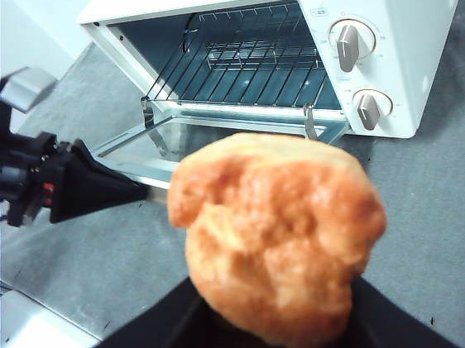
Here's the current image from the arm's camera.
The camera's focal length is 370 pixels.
Teleop here, how wide is the golden-brown bread so I can set the jaws? (in centimetres)
=> 4.6
How far into the scene is the open oven, counting from the camera? (in centimetres)
=> 27.4
